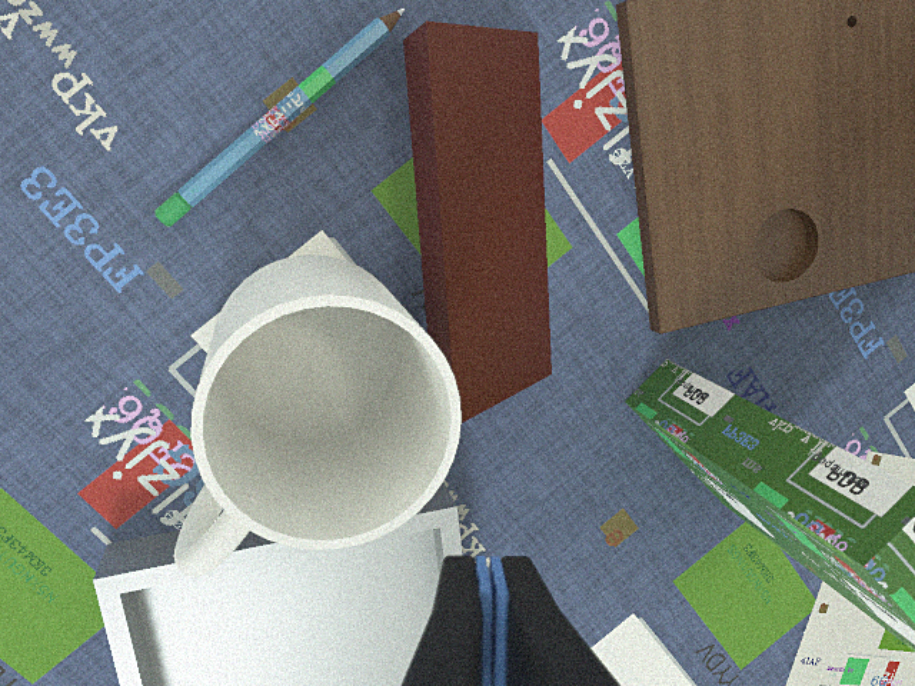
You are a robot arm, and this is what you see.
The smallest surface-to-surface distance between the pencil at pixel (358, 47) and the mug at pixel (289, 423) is 3.1 cm.
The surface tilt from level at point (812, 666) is 0 degrees.
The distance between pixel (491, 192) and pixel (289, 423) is 11.6 cm.
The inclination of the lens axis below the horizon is 71 degrees.
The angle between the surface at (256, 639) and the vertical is 90 degrees.
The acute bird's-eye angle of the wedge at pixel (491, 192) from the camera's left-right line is 86 degrees.
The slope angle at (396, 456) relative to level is 90 degrees.
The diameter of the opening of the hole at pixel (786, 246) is 3.0 cm.
